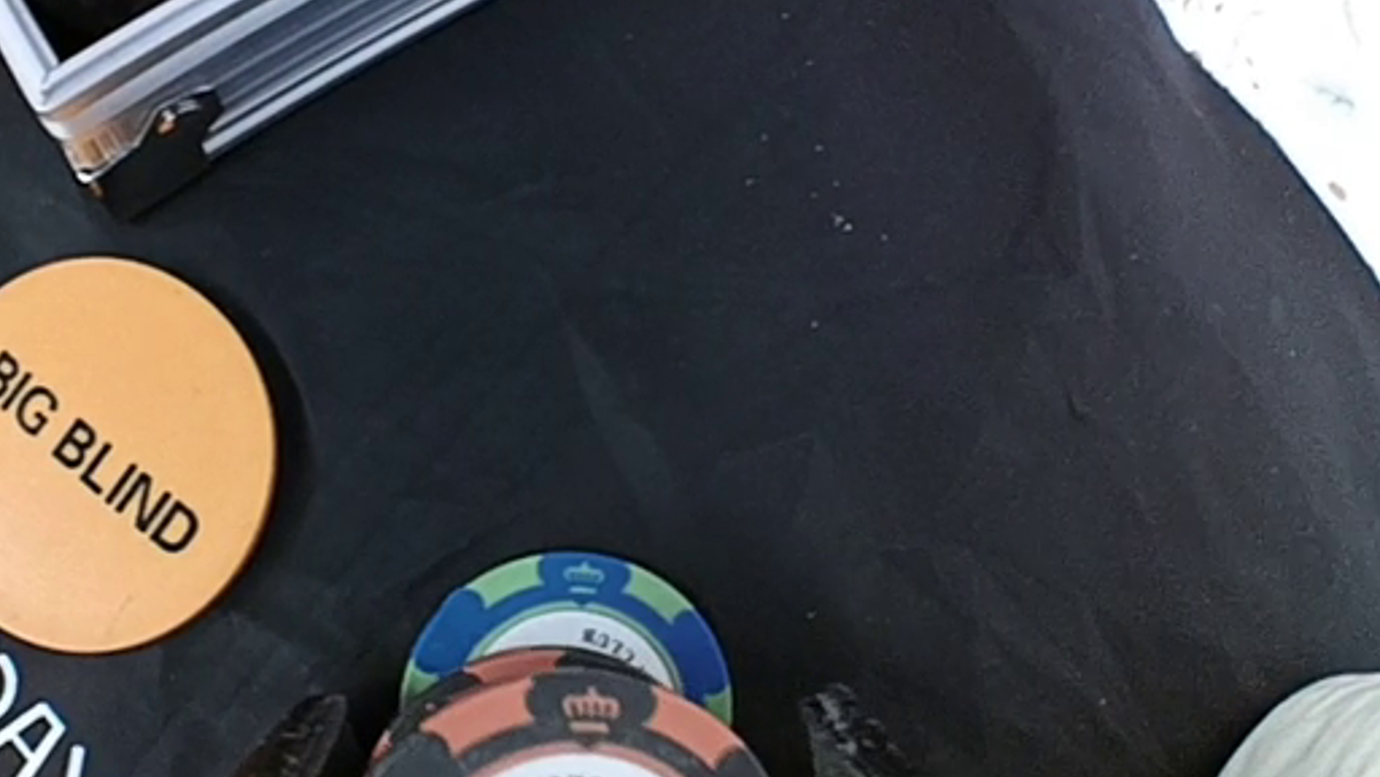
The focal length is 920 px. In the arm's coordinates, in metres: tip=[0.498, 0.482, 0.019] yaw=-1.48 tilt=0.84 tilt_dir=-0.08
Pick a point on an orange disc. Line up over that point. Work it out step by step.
Orange disc: pixel (90, 446)
Going straight down, the gripper lands at: (571, 737)
Gap right in the picture ≈ -0.057 m
Gap up in the picture ≈ 0.032 m
Picture right, in the arm's axes = (cos(yaw), sin(yaw)) = (cos(-1.48), sin(-1.48)) = (0.091, -0.996)
Picture up, in the arm's axes = (-sin(yaw), cos(yaw)) = (0.996, 0.091)
Move = gap right × picture right + gap up × picture up = -0.057 × (0.091, -0.996) + 0.032 × (0.996, 0.091) = (0.027, 0.060) m
Goal = tip + move = (0.498, 0.482) + (0.027, 0.060) = (0.525, 0.542) m
Length of the move = √(0.027² + 0.060²) = 0.066 m
Already lined up (within 0.02 m)? 0.066 ≥ 0.02, so no
